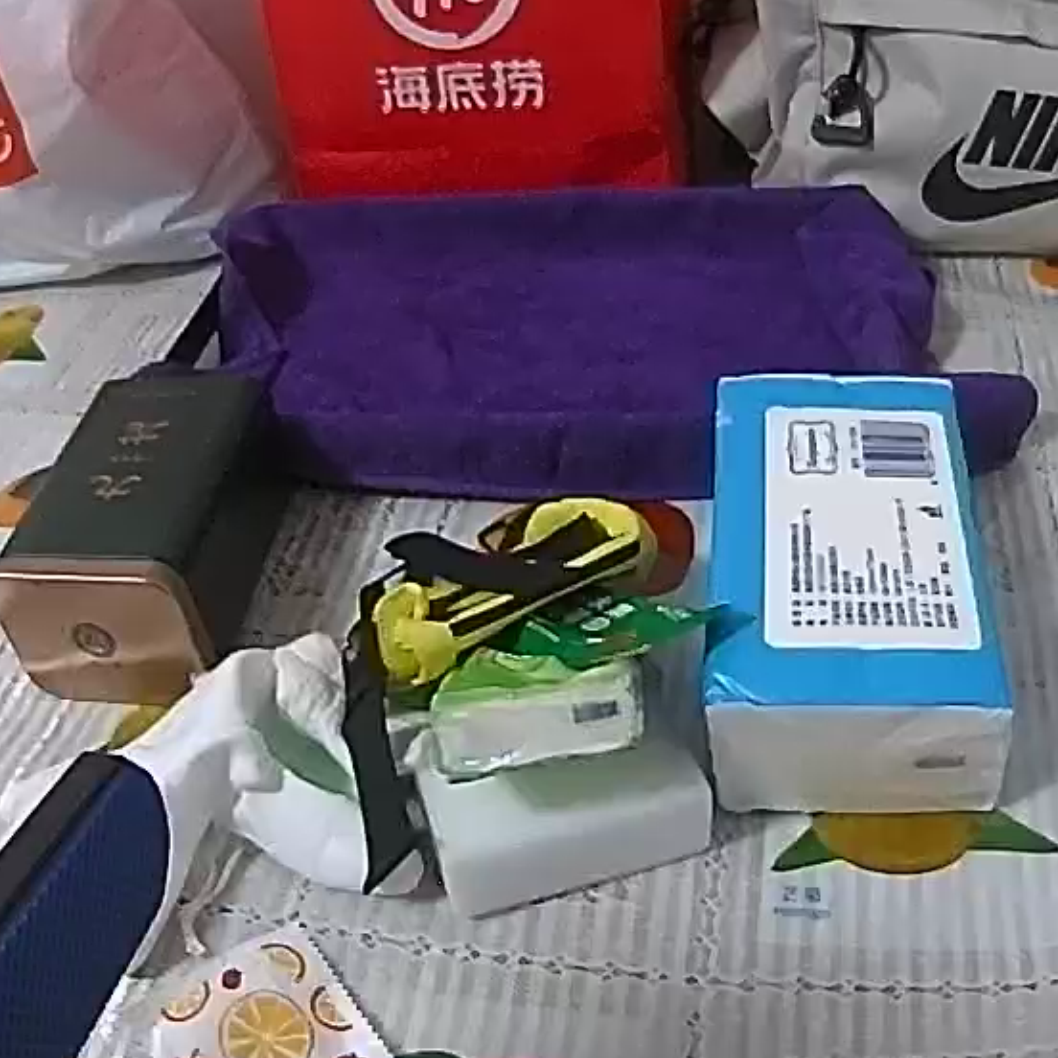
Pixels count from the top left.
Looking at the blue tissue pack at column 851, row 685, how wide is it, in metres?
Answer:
0.086 m
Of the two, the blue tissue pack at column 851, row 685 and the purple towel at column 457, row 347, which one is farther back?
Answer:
the purple towel
